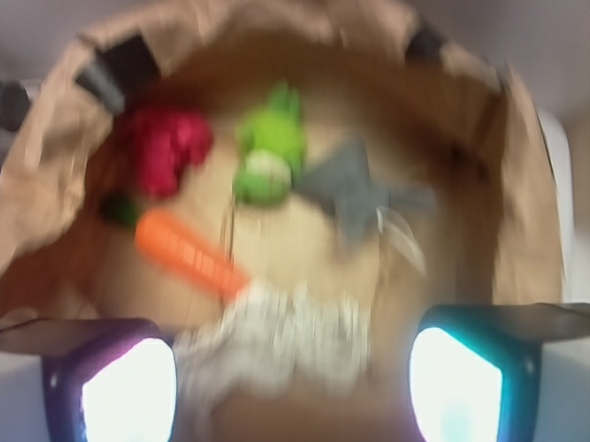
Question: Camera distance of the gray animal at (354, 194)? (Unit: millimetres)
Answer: 225 millimetres

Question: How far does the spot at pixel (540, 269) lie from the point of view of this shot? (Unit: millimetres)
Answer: 135 millimetres

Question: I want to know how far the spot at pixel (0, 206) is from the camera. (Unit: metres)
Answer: 0.126 metres

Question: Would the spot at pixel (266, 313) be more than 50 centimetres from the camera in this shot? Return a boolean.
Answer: False

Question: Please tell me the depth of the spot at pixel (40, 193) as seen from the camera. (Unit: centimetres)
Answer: 13.7 centimetres

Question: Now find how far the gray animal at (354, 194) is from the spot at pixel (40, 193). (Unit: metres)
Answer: 0.186 metres

